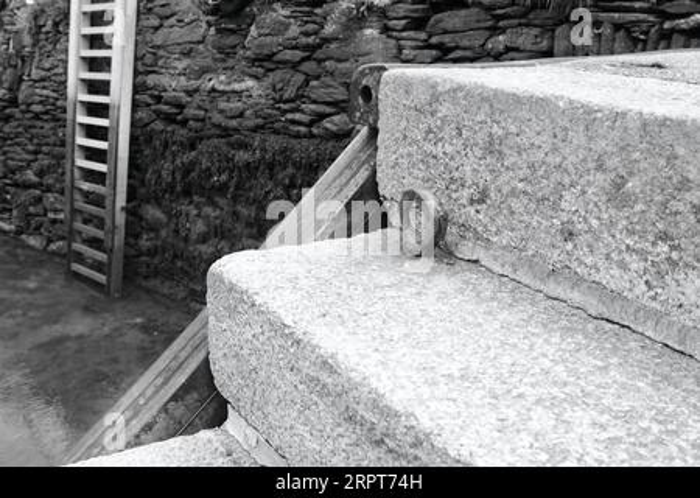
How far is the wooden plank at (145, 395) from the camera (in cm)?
97.4
